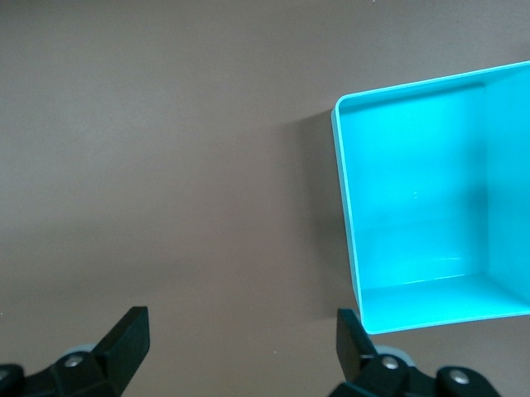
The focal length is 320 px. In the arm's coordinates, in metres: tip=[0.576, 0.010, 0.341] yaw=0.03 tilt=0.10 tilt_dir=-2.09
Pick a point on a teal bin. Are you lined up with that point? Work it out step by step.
Teal bin: at (433, 152)
Going straight down, the gripper lands at: (269, 192)
Gap right in the picture ≈ 0.247 m
Gap up in the picture ≈ 0.060 m
Picture right, in the arm's axes = (cos(yaw), sin(yaw)) = (cos(0.03), sin(0.03)) = (1.000, 0.030)
Picture up, in the arm's axes = (-sin(yaw), cos(yaw)) = (-0.030, 1.000)
Move = gap right × picture right + gap up × picture up = 0.247 × (1.000, 0.030) + 0.060 × (-0.030, 1.000) = (0.245, 0.067) m
New position = tip + move = (0.576, 0.010) + (0.245, 0.067) = (0.821, 0.077) m
Distance to move = √(0.245² + 0.067²) = 0.254 m
Lined up (within 0.02 m)? 0.254 ≥ 0.02, so no
